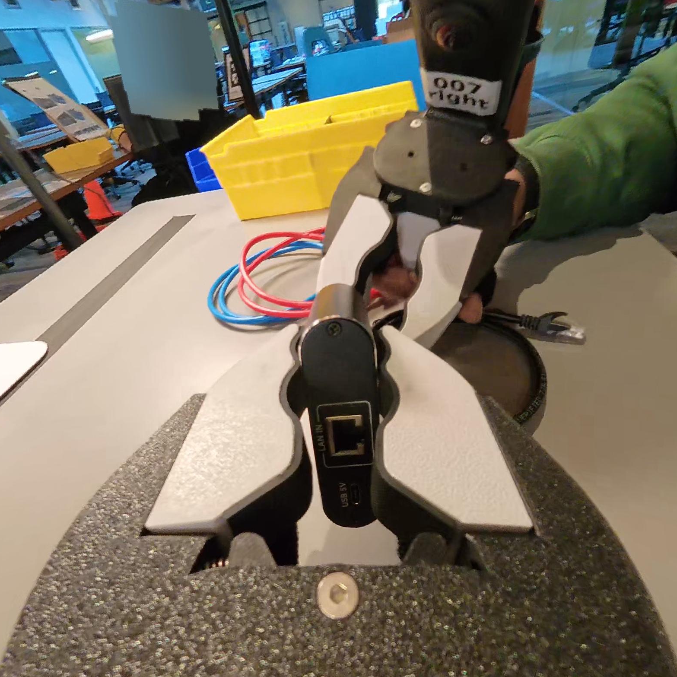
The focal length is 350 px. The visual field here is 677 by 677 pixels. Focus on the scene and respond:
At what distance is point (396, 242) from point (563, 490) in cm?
16.2

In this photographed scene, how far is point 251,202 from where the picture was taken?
51.9cm

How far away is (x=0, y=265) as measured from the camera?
3537mm

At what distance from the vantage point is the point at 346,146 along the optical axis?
1.471ft

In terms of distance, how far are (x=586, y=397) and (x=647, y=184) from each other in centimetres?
21.4

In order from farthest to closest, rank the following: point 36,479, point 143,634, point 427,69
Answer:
point 36,479 → point 427,69 → point 143,634

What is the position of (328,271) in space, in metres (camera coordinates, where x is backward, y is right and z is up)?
(-0.192, -0.006, 0.035)

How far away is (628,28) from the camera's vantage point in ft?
11.54

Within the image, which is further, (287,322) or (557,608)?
(287,322)

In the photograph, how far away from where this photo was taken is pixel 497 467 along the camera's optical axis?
71 mm

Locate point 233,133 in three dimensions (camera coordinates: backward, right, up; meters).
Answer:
(-0.562, -0.163, 0.317)

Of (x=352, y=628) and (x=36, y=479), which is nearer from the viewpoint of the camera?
(x=352, y=628)

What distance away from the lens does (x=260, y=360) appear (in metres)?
0.11

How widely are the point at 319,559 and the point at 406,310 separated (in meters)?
0.13

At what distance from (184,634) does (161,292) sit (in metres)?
0.42

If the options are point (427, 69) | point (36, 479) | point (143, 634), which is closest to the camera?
point (143, 634)

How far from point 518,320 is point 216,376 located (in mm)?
237

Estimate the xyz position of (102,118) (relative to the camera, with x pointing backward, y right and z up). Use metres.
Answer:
(-4.536, -2.958, 2.732)

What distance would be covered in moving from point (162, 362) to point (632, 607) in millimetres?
327

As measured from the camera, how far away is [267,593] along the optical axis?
48mm

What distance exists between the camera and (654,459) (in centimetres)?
16.9

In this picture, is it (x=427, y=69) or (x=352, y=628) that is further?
(x=427, y=69)

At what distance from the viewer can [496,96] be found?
0.568 feet
